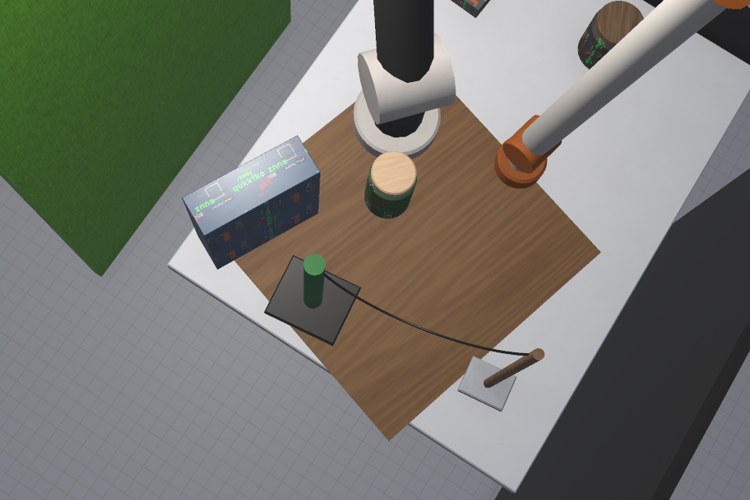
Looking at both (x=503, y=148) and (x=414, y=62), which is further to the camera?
(x=503, y=148)

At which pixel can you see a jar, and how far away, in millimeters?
[390, 184], 1323 millimeters

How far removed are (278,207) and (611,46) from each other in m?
0.544

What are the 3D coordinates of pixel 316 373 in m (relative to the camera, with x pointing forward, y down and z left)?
(2.244, 0.279, 0.132)

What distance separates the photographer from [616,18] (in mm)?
1425

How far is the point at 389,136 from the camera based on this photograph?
142.9cm

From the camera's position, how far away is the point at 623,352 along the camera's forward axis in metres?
1.880

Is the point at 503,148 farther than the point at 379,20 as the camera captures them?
Yes

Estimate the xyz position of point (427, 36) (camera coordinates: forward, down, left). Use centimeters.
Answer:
(122.2, -26.4, -6.5)

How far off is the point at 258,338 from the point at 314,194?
3.244 feet

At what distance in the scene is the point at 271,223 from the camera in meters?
1.334

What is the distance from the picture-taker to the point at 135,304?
7.390 feet

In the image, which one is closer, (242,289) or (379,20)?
(379,20)

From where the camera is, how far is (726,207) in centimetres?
179.8

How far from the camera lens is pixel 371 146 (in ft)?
4.681

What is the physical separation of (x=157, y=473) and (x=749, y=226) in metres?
1.337

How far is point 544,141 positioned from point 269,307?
0.439 meters

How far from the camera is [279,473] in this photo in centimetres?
218.7
